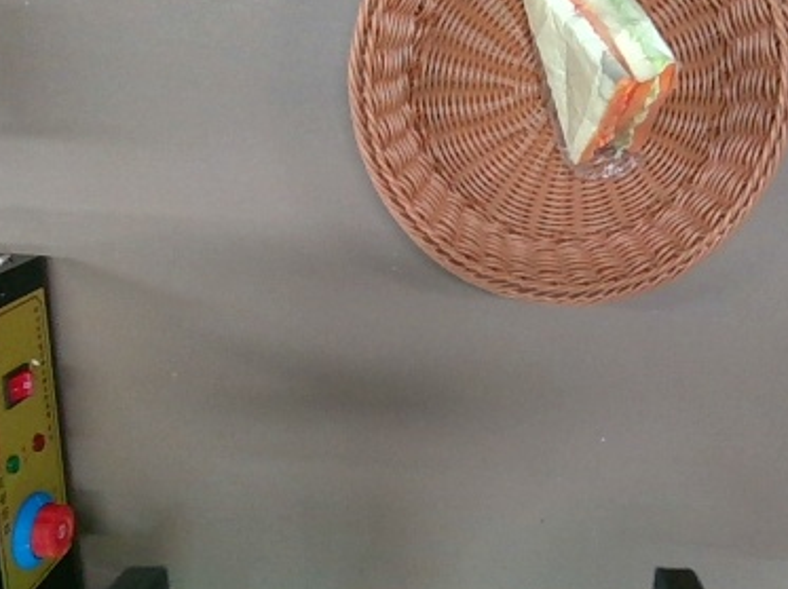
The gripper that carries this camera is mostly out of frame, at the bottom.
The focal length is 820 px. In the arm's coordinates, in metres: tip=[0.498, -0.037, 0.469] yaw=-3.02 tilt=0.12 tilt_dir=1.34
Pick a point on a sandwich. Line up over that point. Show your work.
Sandwich: at (594, 45)
Going straight down, the gripper lands at: (482, 224)
Gap right in the image ≈ 0.069 m
Gap up in the image ≈ 0.118 m
Image right, in the arm's axes = (cos(yaw), sin(yaw)) = (cos(-3.02), sin(-3.02)) = (-0.993, -0.121)
Image up, in the arm's axes = (-sin(yaw), cos(yaw)) = (0.121, -0.993)
Move = gap right · image right + gap up · image up = 0.069 · (-0.993, -0.121) + 0.118 · (0.121, -0.993) = (-0.054, -0.126) m
New position = tip + move = (0.498, -0.037) + (-0.054, -0.126) = (0.444, -0.163) m
Length of the move = √((-0.054)² + (-0.126)²) = 0.137 m
Lined up already (within 0.02 m)? 0.137 ≥ 0.02, so no
